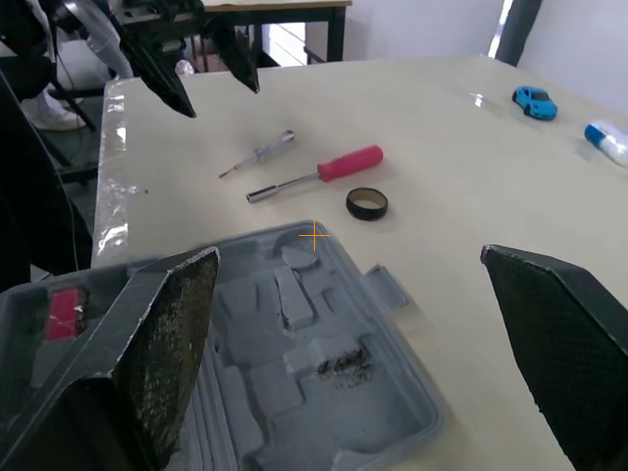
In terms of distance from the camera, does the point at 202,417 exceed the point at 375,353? no
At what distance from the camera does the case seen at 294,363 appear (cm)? about 24.3 cm
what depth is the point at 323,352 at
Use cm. about 24.6 cm
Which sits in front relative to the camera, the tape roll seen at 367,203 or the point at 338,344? the point at 338,344
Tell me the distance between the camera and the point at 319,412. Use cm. about 22.1 cm
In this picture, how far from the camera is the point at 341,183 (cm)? about 42.6 cm
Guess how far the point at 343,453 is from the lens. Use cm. about 19.9 cm
